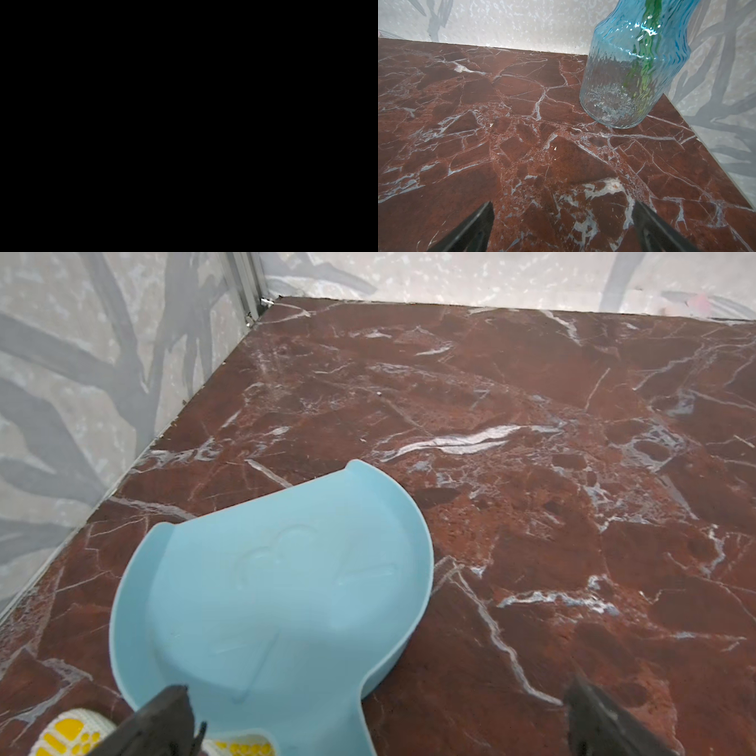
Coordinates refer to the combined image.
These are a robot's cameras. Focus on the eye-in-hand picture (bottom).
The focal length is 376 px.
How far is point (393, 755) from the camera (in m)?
0.148
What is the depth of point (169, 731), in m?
0.075
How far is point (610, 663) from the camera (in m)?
0.165
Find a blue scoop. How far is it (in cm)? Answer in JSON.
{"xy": [273, 588], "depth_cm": 18.9}
